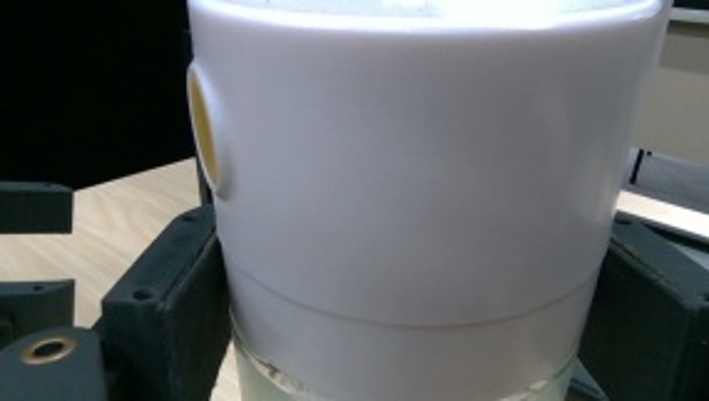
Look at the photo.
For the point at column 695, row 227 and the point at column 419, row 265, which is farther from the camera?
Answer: The point at column 695, row 227
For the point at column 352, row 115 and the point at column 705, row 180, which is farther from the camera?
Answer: The point at column 705, row 180
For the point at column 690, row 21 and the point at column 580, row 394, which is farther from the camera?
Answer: The point at column 690, row 21
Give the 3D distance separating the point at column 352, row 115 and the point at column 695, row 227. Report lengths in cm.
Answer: 47.1 centimeters
